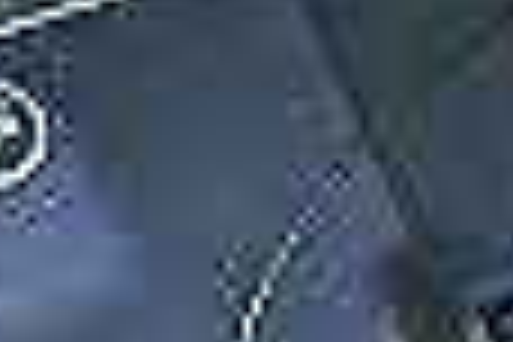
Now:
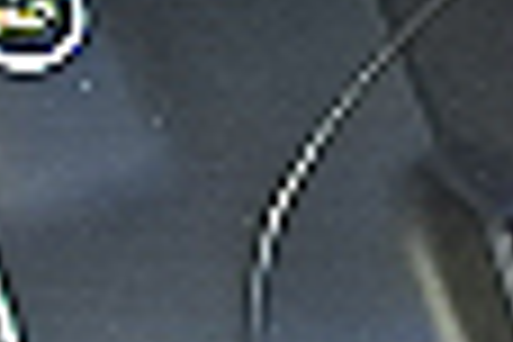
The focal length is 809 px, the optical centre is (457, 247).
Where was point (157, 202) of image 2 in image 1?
[128, 316]
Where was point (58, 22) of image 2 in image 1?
[21, 139]
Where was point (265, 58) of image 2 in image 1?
[232, 159]
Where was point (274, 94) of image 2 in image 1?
[243, 196]
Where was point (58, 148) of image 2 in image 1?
[24, 267]
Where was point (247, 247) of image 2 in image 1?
out of view
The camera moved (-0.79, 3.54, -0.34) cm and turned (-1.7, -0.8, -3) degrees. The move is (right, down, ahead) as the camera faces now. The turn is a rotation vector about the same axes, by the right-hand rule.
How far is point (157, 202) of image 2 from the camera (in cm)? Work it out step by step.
Match in image 1: (128, 316)
Lens distortion: small
With the camera's turn undone = (128, 316) rotated by (1.7, 0.8, 3) degrees = (139, 275)
Shift in y = 275 − 202 = 73 px
Pixels from centre = 275 − 247 = 28 px
Depth = (focal length × move down − pixels from centre × move ahead) / shift = (809 × 3.54 − 28 × (-0.34)) / 73 = (2863.86 − (-9.52)) / 73 = 2873.38 / 73 = 39.4 cm
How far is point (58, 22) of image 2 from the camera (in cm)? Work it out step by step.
Match in image 1: (21, 139)
Lens distortion: small
With the camera's turn undone = (21, 139) rotated by (1.7, 0.8, 3) degrees = (40, 93)
Shift in y = 93 − 22 = 71 px
Pixels from centre = 93 − 247 = -154 px
Depth = (focal length × move down − pixels from centre × move ahead) / shift = (809 × 3.54 − (-154) × (-0.34)) / 71 = (2863.86 − 52.36) / 71 = 2811.5 / 71 = 39.6 cm
